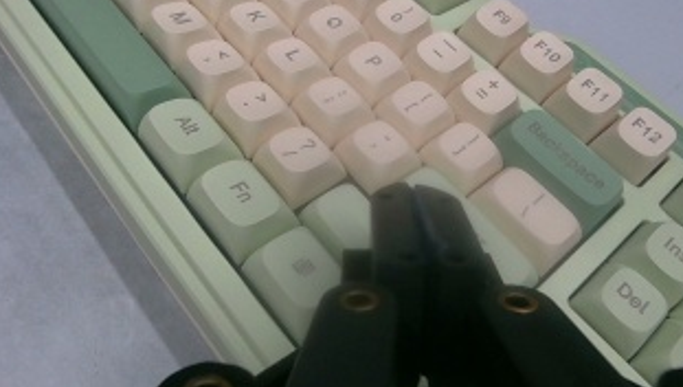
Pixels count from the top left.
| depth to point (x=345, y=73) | 14.1 centimetres. |
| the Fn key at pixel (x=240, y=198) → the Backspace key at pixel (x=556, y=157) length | 8.3 centimetres. |
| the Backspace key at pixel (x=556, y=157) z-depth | 12.6 centimetres. |
